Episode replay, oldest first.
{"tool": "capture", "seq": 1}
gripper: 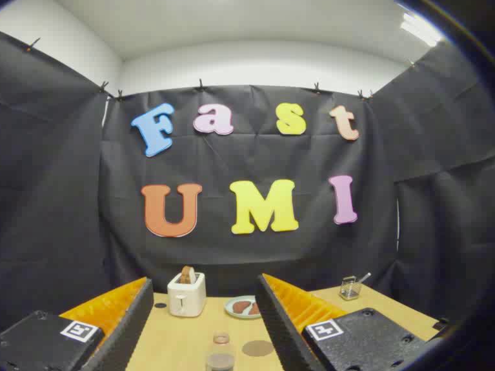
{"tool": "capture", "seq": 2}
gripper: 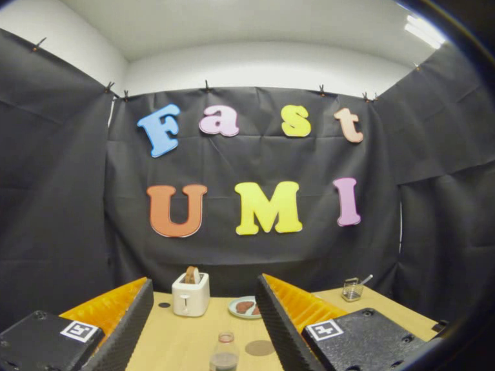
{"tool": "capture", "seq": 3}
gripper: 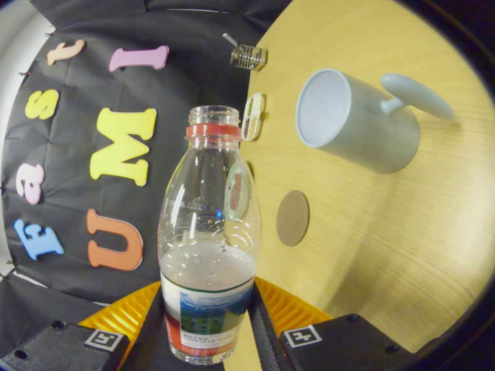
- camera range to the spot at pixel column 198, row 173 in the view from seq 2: 1063 mm
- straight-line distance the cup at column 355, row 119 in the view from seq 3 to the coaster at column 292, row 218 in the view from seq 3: 276 mm
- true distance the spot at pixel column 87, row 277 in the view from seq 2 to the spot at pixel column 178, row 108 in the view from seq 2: 1223 mm
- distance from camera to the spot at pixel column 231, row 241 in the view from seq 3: 96 mm
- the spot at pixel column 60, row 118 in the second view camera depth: 642 mm
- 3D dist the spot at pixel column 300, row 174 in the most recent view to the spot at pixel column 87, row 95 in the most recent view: 983 mm
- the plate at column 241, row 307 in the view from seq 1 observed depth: 760 mm
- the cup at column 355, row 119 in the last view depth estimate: 141 mm
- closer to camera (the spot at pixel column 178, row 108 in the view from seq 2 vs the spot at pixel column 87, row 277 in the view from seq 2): the spot at pixel column 87, row 277 in the view from seq 2
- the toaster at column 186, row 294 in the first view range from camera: 639 mm
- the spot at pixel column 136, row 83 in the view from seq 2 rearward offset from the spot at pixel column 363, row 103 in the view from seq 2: 366 mm
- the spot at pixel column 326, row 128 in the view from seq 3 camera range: 161 mm
